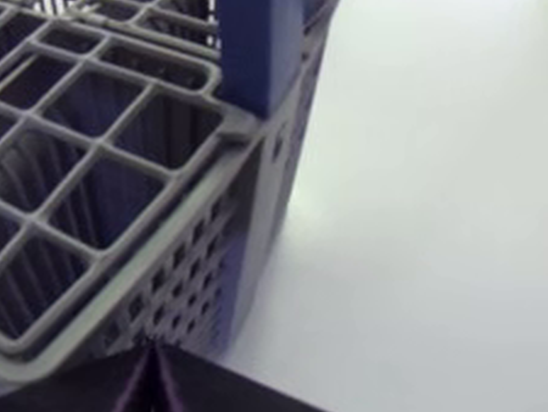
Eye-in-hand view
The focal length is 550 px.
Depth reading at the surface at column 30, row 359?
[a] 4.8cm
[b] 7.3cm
b

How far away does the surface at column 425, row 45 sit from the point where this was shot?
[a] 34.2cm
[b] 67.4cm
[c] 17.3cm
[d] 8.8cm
a

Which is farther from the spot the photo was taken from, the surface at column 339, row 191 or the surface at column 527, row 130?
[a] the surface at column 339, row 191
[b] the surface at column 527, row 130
b

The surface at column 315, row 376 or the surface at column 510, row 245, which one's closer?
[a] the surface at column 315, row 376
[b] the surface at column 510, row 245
a

